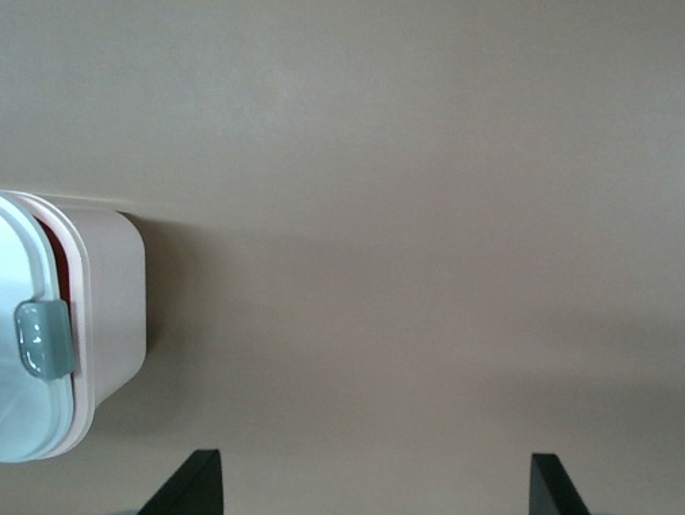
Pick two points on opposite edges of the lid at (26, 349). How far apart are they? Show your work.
Physical size ≈ 20.8 cm
Edges: (26, 212), (26, 460)
Size in pixels = 460 - 212 = 248 px
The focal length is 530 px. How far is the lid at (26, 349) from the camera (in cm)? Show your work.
Depth = focal length * physical size / size in pixels = 530 * 20.8 / 248 = 44.5 cm
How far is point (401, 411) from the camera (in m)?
0.585
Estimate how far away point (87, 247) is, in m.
0.436
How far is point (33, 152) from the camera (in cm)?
56.2
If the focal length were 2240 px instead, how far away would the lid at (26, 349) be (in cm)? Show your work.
Depth = focal length * physical size / size in pixels = 2240 * 20.8 / 248 = 187.9 cm
